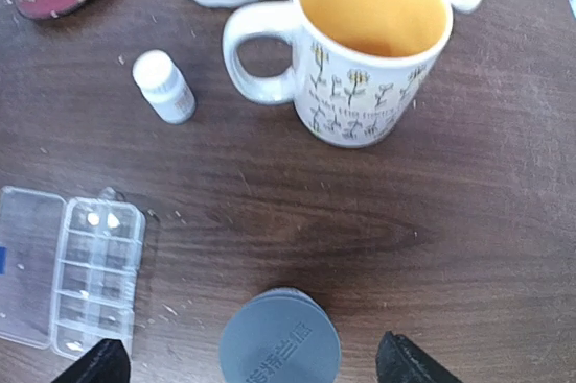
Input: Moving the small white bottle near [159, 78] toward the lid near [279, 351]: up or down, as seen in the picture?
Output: down
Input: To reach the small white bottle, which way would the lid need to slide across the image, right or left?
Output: left
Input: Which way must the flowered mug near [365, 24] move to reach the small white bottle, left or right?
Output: left
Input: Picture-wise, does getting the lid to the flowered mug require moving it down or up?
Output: up
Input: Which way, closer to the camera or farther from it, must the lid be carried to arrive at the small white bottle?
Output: farther
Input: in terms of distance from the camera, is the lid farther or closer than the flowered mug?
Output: closer
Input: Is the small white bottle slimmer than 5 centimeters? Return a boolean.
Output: True
